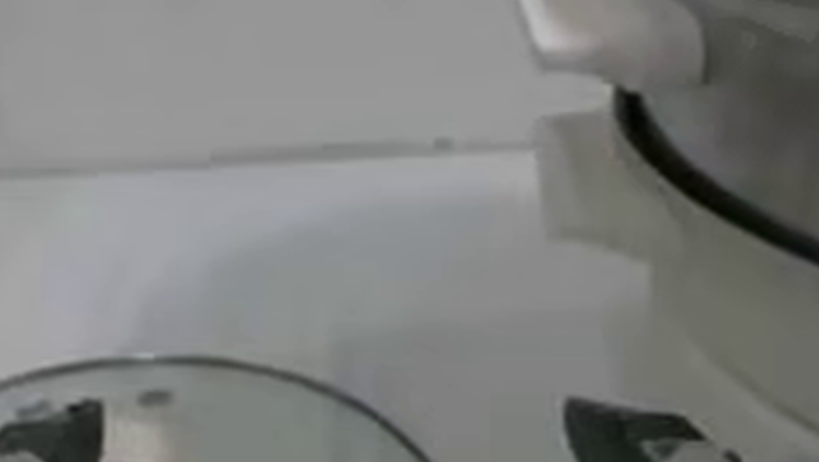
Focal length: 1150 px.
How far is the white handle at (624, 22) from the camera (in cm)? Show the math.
Real size: about 4.2 cm
Edges: (529, 44), (683, 9)
Size in pixels = sqrt((683 - 529)^2 + (44 - 9)^2) = 158 px
Depth = focal length * real size / size in pixels = 1150 * 4.2 / 158 = 30.6 cm
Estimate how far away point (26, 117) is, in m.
0.73
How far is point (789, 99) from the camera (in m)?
0.28
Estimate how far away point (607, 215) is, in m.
0.35
